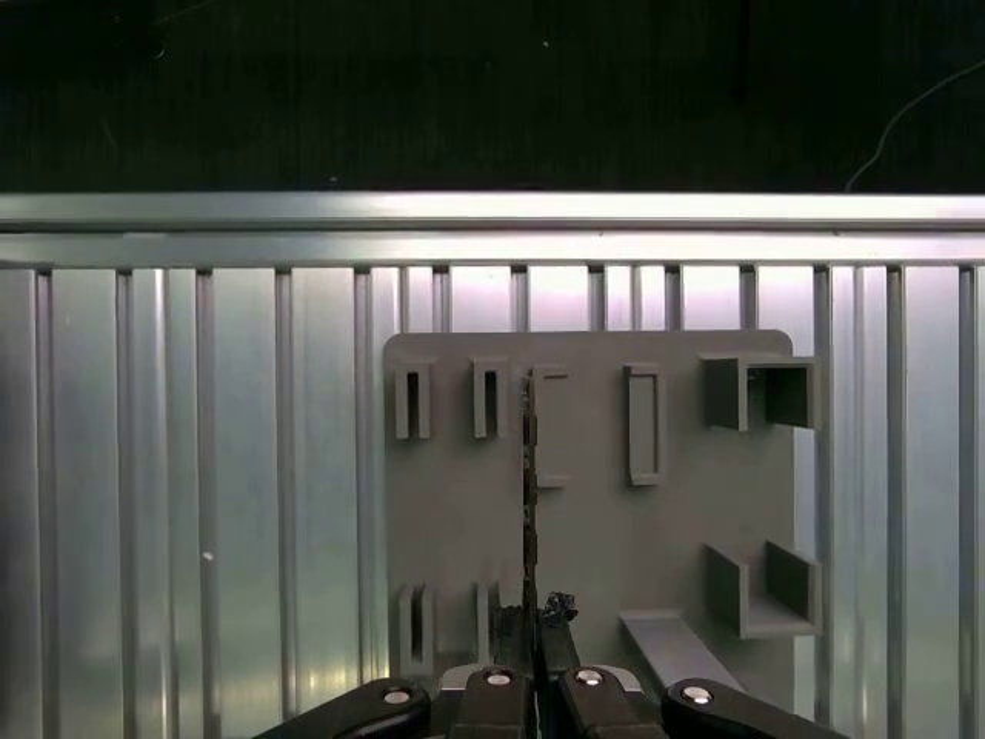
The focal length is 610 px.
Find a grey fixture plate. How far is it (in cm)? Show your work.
Location: (665, 507)
Edge pixels: (388, 518), (793, 518)
Size in the image = 793 - 388 = 405 px
Real size ~ 20.5 cm
Distance = focal length * real size / size in the image = 610 * 20.5 / 405 = 30.9 cm
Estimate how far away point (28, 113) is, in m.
1.10
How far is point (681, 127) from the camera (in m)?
1.16
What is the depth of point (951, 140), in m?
1.20
